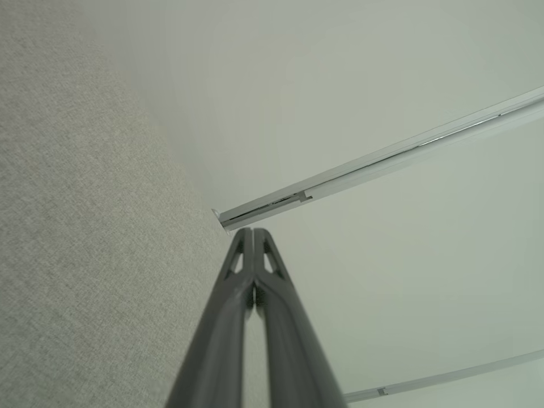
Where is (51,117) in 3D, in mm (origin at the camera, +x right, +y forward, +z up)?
(-159, 192, 63)

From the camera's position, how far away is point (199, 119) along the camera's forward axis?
0.671 metres

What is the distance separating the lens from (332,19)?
1.925 ft

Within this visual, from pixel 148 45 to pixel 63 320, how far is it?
24.71 inches

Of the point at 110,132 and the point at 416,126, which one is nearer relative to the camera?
the point at 110,132

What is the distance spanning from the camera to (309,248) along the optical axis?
33.51 inches

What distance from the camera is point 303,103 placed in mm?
662

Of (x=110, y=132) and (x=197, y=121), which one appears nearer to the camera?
(x=110, y=132)

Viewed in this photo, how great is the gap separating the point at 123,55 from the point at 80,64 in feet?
1.386

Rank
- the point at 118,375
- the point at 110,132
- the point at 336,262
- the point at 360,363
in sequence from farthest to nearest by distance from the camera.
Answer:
the point at 360,363 → the point at 336,262 → the point at 110,132 → the point at 118,375

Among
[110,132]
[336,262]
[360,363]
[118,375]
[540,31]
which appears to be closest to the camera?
[118,375]

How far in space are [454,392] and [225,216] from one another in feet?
4.282

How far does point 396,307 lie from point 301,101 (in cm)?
77.0

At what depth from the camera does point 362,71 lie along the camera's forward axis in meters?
0.633

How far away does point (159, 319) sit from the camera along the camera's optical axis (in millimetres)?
210

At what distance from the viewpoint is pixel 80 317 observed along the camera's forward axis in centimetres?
15.3

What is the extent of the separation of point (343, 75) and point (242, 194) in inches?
14.86

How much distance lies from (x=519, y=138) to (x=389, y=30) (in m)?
0.433

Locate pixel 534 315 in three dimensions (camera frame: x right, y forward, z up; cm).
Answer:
(95.5, 99.6, -40.4)

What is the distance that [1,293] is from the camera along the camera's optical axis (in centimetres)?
12.1

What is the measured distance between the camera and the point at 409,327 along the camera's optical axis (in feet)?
3.343

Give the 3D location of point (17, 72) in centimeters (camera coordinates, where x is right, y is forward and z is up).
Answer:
(-17.5, 18.0, 9.1)
